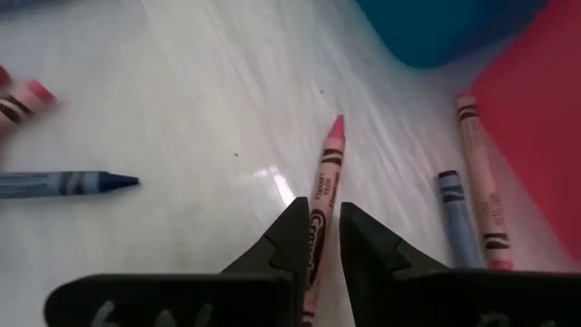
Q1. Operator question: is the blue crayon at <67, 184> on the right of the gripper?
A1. No

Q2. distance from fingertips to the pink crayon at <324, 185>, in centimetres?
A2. 1.3 centimetres away.

